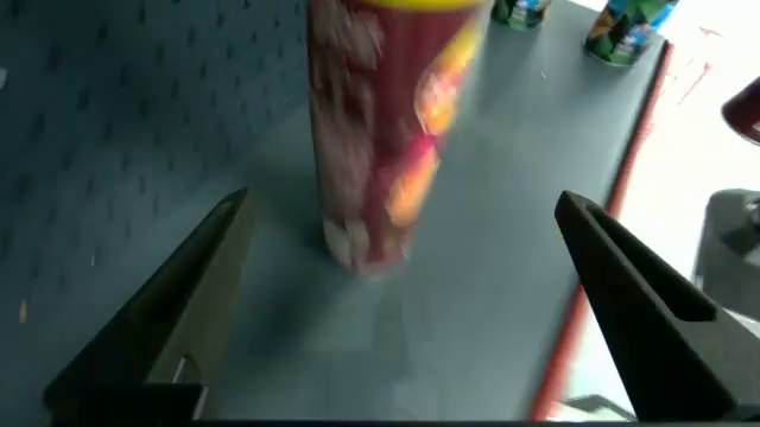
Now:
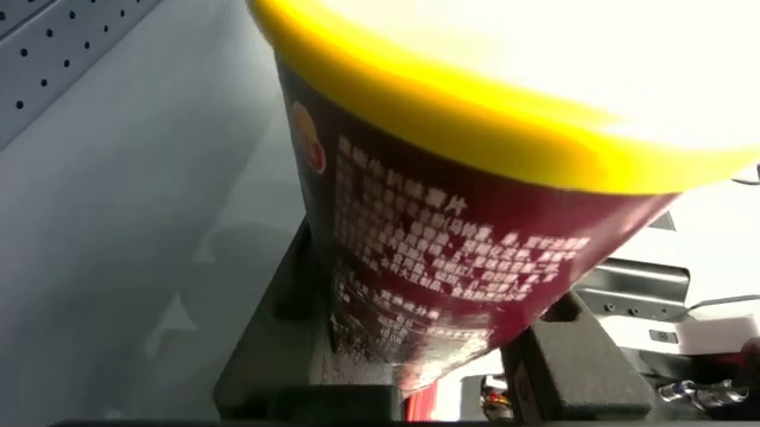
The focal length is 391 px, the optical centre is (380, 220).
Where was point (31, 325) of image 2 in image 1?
[272, 265]
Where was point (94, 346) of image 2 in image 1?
[309, 294]
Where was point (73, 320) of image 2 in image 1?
[298, 270]
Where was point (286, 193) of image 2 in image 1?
[465, 218]
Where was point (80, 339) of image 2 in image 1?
[301, 285]
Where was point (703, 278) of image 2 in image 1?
out of view
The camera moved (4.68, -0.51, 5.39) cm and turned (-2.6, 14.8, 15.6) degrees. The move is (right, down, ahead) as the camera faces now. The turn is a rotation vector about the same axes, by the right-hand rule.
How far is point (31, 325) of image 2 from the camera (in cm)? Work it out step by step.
In image 1: (272, 265)
Lens distortion: small
With the camera's turn undone = (272, 265) rotated by (2.6, -14.8, -15.6) degrees = (171, 296)
Disparity in x = 171 - 31 = 140 px
Pixels from centre = 171 - 380 = -209 px
Depth = (focal length * move right - pixels from centre * move ahead) / disparity = (391 * 4.68 - (-209) * 5.39) / 140 = (1829.88 - (-1126.51)) / 140 = 2956.39 / 140 = 21.1 cm
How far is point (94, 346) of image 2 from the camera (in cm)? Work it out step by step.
In image 1: (309, 294)
Lens distortion: small
With the camera's turn undone = (309, 294) rotated by (2.6, -14.8, -15.6) degrees = (222, 313)
Disparity in x = 222 - 94 = 128 px
Pixels from centre = 222 - 380 = -158 px
Depth = (focal length * move right - pixels from centre * move ahead) / disparity = (391 * 4.68 - (-158) * 5.39) / 128 = (1829.88 - (-851.62)) / 128 = 2681.5 / 128 = 20.9 cm
